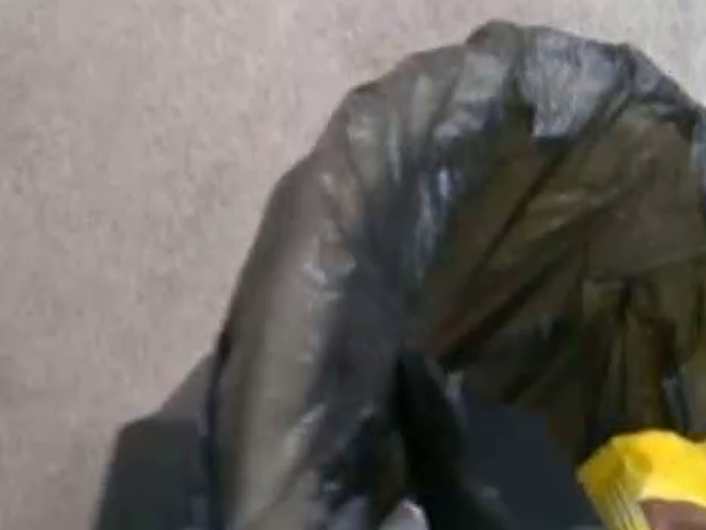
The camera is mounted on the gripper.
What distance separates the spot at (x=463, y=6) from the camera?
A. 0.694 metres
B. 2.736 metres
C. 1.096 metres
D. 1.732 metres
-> A.
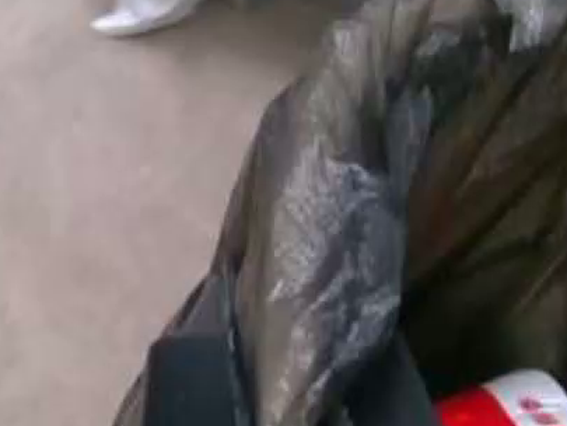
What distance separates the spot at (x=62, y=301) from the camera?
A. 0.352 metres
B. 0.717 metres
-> B.
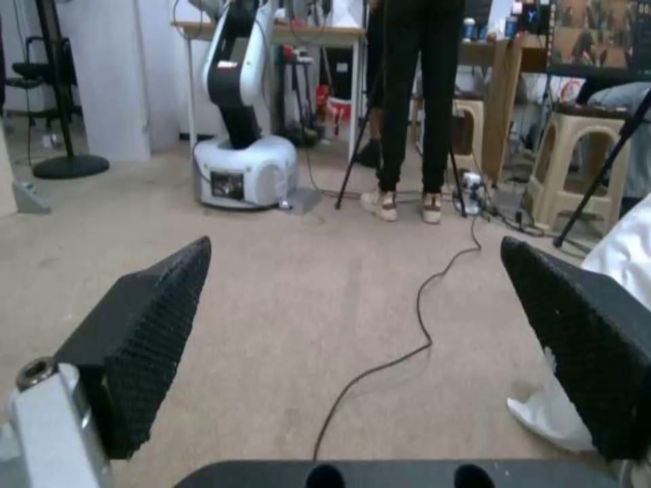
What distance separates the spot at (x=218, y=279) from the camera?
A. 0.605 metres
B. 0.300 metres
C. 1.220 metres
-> C.
